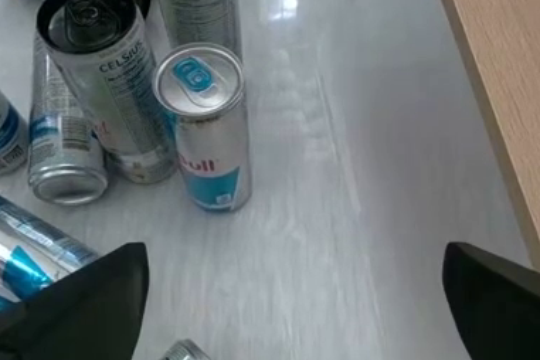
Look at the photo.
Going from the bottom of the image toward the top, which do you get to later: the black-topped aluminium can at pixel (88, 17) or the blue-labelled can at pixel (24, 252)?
The black-topped aluminium can

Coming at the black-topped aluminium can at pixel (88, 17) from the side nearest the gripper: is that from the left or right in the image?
Right

